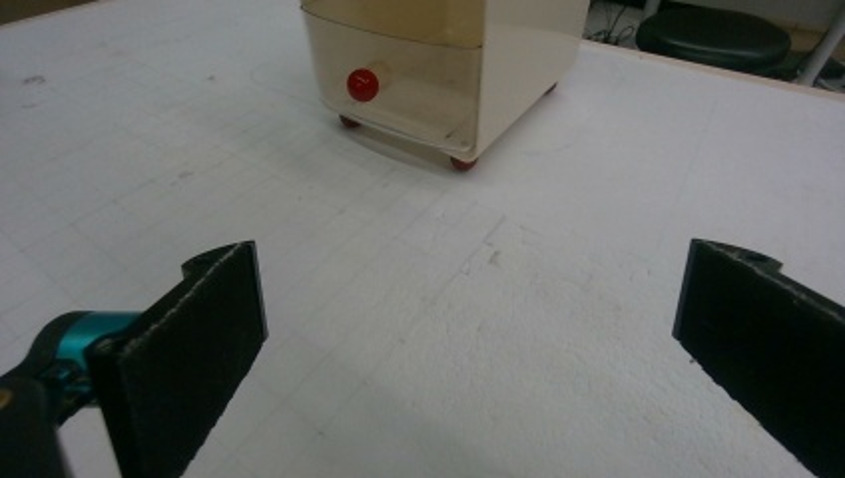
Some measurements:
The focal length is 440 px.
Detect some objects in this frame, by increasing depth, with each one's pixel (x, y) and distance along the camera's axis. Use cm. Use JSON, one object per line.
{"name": "beige plastic drawer box", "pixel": [449, 76], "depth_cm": 21.7}
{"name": "black round stool", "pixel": [710, 36], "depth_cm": 98.9}

